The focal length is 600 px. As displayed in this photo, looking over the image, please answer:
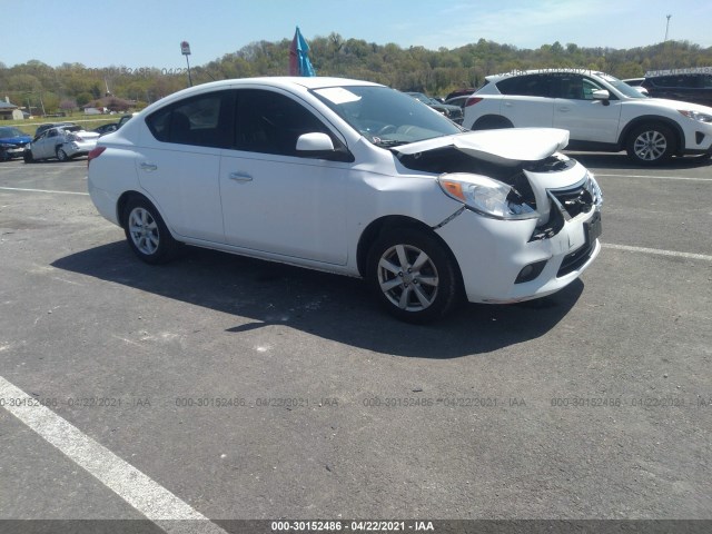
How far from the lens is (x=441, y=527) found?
2461mm

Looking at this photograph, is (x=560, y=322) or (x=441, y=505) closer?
(x=441, y=505)

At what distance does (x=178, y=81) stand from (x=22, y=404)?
2605cm

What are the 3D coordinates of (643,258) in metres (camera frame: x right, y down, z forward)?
(2.71, -0.08, 5.64)

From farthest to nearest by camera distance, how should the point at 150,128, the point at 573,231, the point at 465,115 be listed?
the point at 465,115, the point at 150,128, the point at 573,231

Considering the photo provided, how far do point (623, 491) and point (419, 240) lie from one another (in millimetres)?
2054

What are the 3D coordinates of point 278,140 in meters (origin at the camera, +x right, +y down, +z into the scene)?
(-0.63, -1.03, 4.91)

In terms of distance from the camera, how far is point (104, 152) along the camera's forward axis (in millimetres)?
6230

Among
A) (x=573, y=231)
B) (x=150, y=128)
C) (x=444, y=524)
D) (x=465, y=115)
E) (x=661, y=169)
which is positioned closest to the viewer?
(x=444, y=524)

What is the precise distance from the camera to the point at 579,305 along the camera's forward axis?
4.61 meters

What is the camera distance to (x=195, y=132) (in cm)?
550

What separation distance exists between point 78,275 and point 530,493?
16.6 feet

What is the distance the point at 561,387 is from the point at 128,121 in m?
4.86

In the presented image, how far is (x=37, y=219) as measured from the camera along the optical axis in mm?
9219

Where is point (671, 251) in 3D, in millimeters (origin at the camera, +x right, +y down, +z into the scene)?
(3035, -145, 5766)

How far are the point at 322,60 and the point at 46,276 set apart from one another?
23.6 m

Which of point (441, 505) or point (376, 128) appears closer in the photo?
point (441, 505)

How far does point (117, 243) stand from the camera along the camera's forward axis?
24.0ft

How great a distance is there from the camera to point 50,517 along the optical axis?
2613mm

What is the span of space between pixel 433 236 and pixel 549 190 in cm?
85

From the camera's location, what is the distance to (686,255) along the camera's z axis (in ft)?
18.5

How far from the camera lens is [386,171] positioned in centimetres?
433
